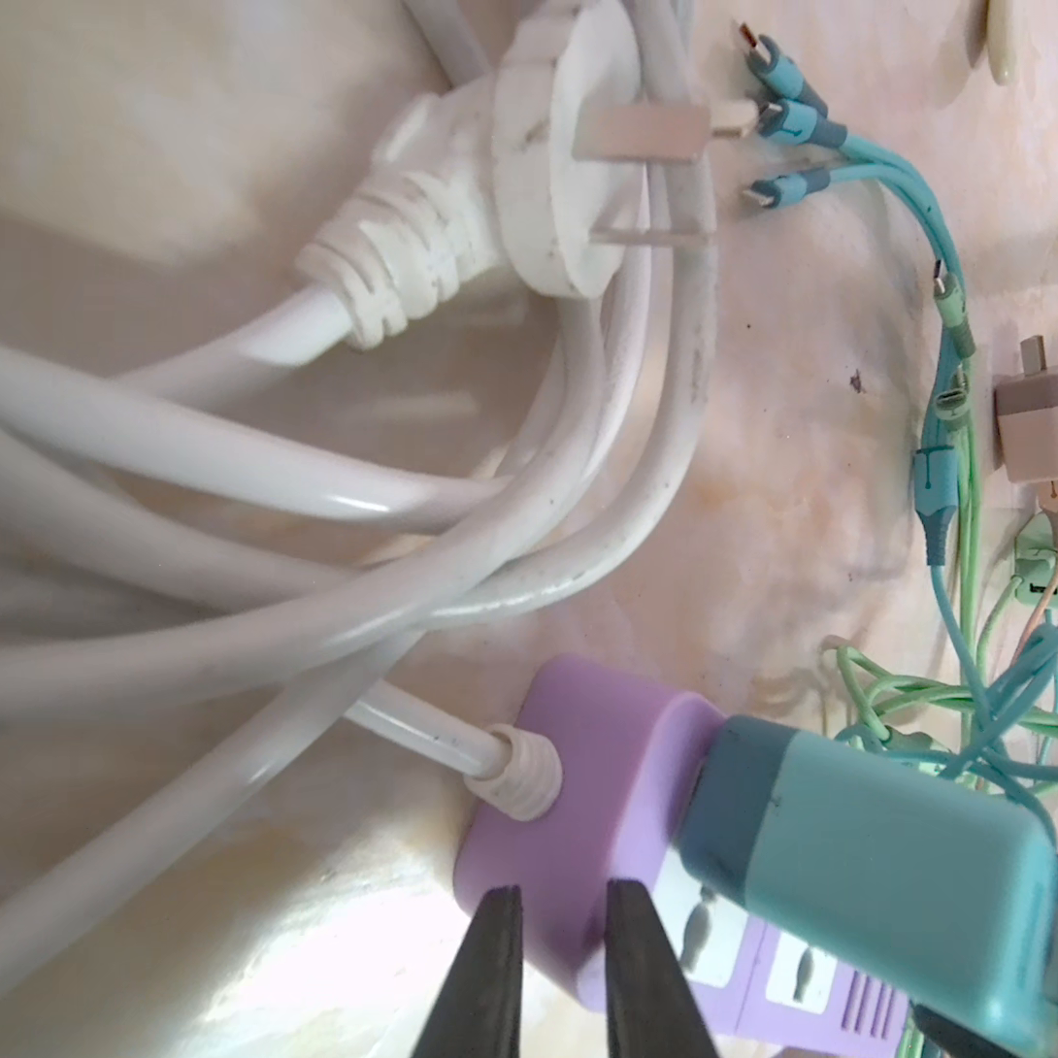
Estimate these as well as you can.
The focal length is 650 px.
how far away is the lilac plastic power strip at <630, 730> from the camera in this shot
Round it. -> About 11 cm
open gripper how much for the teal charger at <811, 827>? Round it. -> About 3 cm
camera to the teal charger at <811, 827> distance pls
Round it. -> About 10 cm
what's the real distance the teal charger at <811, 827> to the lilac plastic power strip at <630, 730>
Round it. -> About 3 cm
